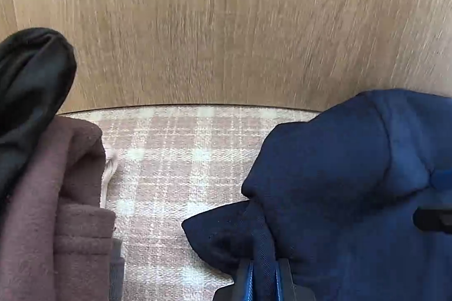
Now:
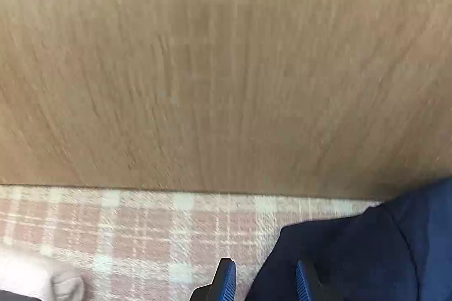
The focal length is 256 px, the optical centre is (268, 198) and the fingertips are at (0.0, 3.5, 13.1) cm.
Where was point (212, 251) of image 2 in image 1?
[227, 140]
